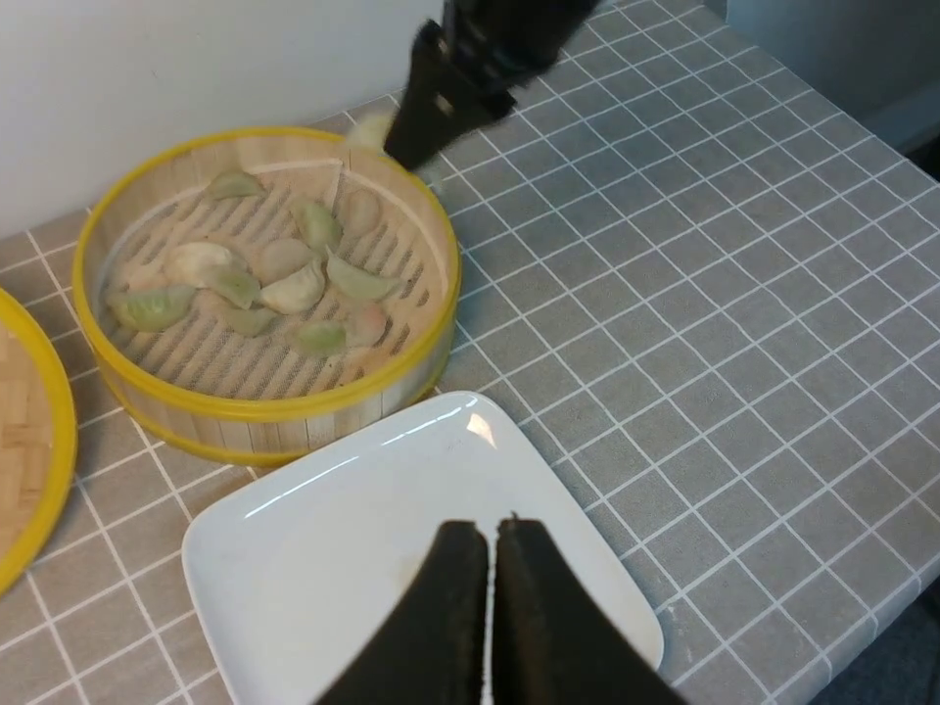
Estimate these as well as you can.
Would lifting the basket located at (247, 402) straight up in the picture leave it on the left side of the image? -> yes
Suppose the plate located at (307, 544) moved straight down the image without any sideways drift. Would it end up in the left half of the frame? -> yes
